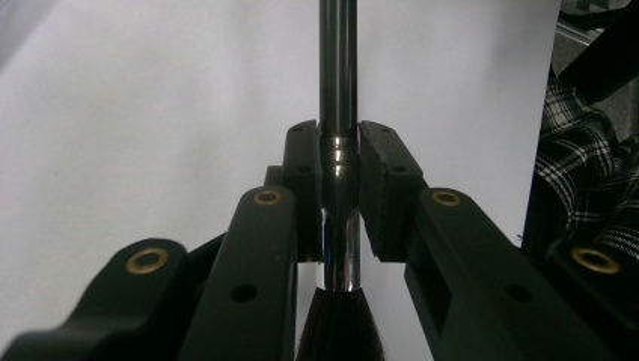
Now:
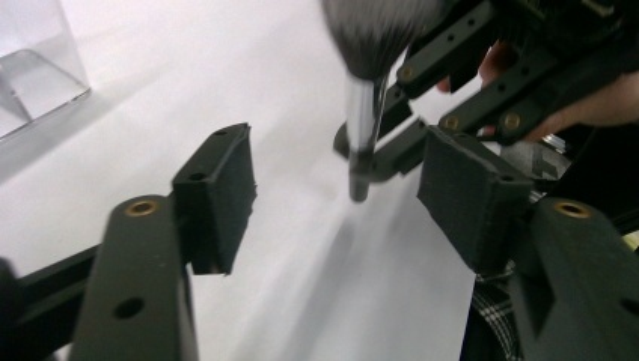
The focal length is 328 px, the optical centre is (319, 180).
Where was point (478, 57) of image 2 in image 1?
out of view
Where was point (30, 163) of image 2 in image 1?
out of view
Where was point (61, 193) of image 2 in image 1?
[36, 121]
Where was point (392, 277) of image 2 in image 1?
[441, 150]
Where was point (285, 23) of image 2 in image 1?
out of view
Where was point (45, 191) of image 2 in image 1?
[18, 122]
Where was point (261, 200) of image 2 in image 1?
[272, 86]
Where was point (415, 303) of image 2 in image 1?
[470, 174]
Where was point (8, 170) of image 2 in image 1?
out of view
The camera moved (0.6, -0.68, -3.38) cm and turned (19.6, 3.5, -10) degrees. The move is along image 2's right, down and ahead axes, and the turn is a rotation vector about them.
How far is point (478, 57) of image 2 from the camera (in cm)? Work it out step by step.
In image 1: out of view, so can't triangulate
Estimated depth: about 17.5 cm
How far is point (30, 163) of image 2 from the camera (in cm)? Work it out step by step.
In image 1: out of view, so can't triangulate
Estimated depth: about 18.5 cm
